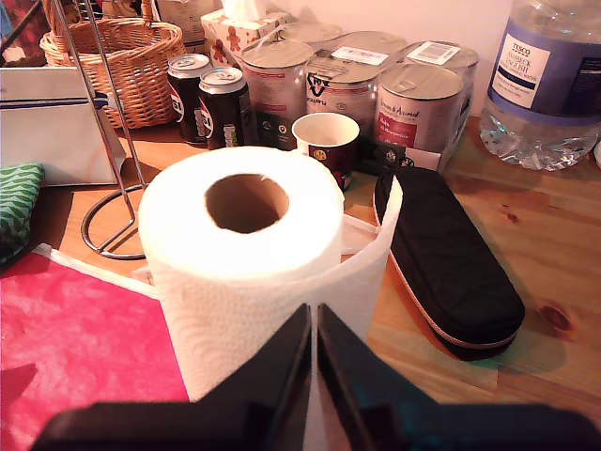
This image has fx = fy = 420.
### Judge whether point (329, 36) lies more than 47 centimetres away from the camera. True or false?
true

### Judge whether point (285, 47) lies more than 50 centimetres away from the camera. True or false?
true

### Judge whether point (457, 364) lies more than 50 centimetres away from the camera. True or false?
false

